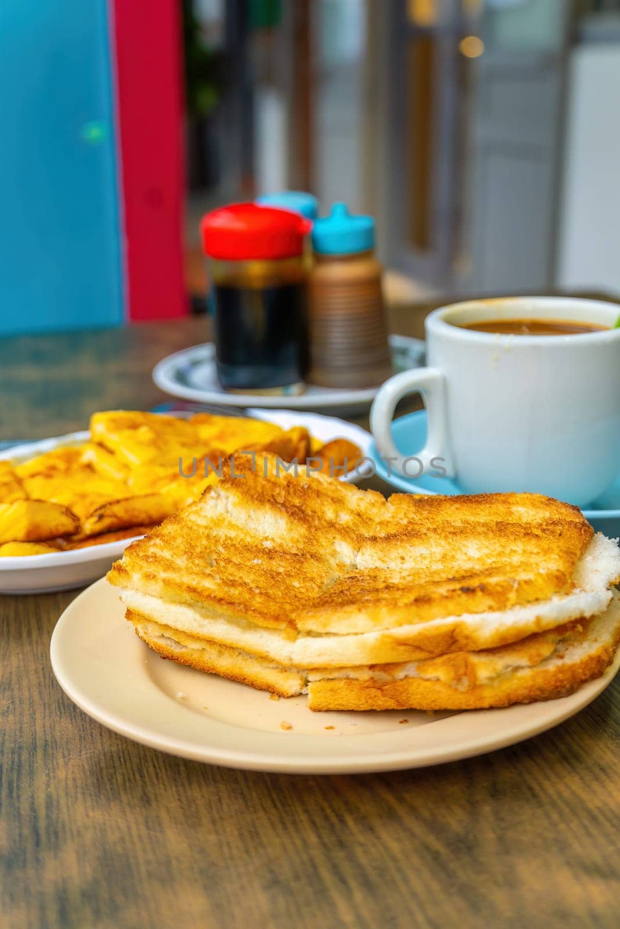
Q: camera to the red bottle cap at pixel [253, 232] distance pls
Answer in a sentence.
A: The red bottle cap at pixel [253, 232] sits 72.2 centimeters from the camera.
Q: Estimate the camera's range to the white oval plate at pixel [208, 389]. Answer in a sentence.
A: The white oval plate at pixel [208, 389] lies at roughly 75.0 centimeters from the camera.
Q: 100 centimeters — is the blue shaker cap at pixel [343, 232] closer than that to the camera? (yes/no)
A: yes
